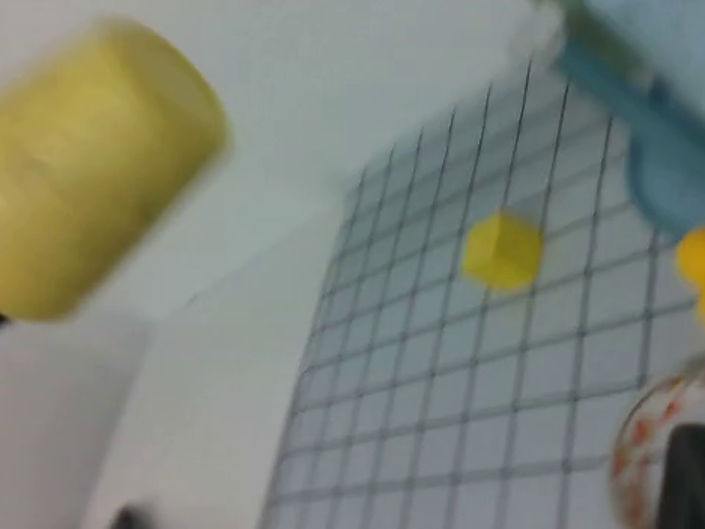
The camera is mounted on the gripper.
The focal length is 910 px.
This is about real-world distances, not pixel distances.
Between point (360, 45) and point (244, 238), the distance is 35 cm.
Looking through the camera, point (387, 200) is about 76 cm away.
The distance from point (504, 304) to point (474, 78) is 24 cm.
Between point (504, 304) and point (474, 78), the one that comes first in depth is point (504, 304).
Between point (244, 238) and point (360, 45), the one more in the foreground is point (360, 45).
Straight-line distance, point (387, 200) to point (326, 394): 17 cm.
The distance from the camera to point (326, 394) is 71 cm.
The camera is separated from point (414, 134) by 79 cm.
